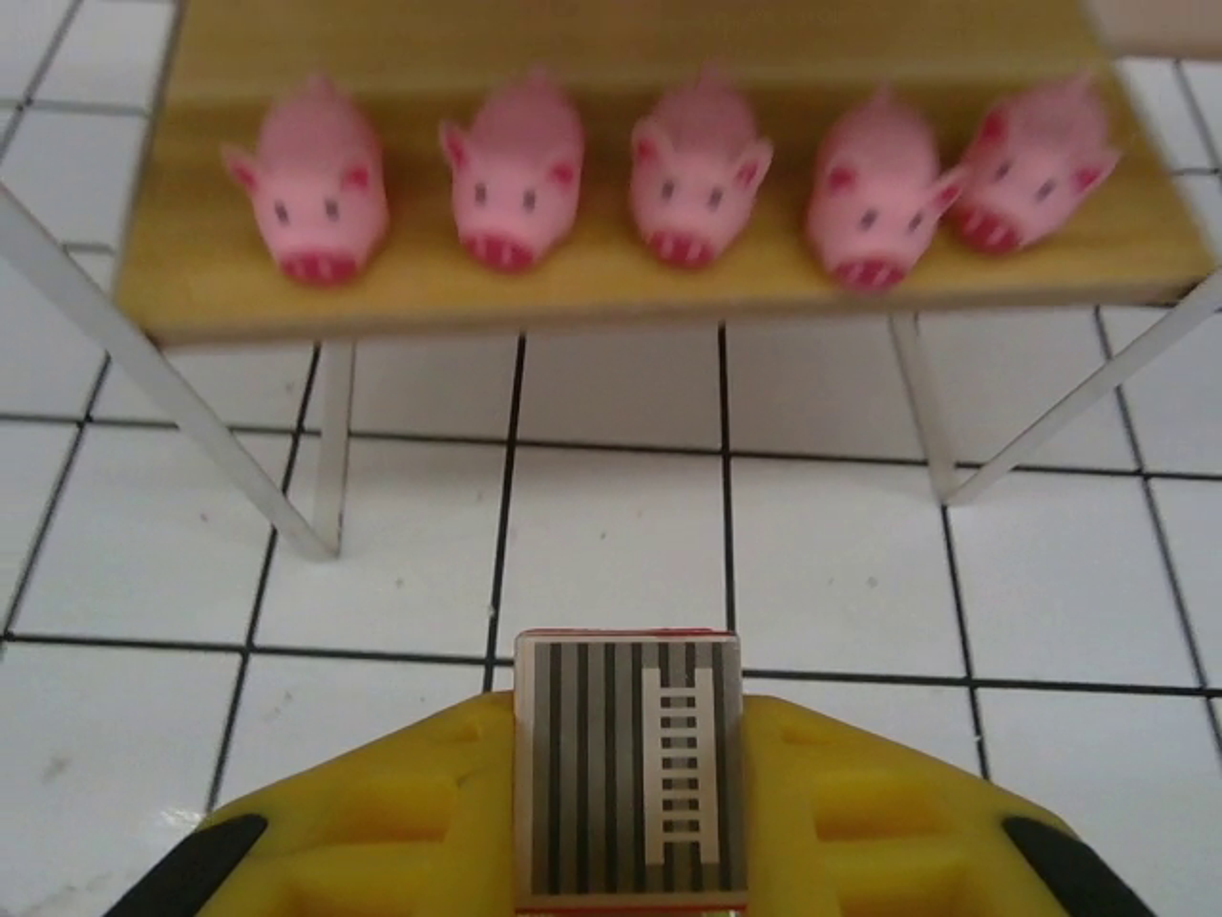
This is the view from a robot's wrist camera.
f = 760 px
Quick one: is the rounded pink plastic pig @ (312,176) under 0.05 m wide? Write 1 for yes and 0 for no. 1
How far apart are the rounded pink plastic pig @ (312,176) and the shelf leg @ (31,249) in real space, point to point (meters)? 0.057 m.
